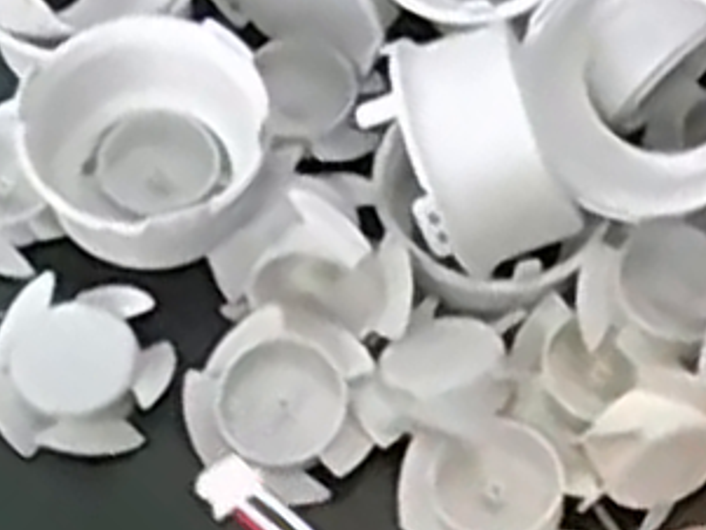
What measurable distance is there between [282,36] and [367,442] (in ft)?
0.362

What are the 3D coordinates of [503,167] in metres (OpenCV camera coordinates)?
(0.031, -0.020, 0.334)

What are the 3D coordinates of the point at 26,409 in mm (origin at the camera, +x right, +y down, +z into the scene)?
(-69, 31, 354)

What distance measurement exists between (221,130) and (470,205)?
74mm

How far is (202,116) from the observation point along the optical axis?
380mm

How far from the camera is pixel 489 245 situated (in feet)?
1.159

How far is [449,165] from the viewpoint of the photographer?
0.332 m

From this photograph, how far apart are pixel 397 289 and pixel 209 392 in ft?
0.152

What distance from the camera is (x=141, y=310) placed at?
1.211ft

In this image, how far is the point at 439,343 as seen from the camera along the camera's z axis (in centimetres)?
35.8

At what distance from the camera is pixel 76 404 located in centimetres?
35.7

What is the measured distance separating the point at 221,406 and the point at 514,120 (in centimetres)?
8.9

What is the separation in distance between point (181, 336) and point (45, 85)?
2.47 inches

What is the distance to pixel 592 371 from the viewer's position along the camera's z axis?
1.216 feet

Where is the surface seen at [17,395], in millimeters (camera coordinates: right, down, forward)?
(-72, 28, 357)

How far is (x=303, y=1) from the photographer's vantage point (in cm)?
40.8

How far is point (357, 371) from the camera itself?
35.4cm

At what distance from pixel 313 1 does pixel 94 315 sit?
0.099 m
